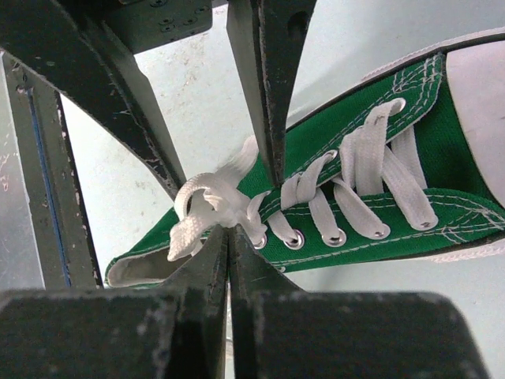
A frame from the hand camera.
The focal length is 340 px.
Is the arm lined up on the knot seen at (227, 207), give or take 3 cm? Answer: yes
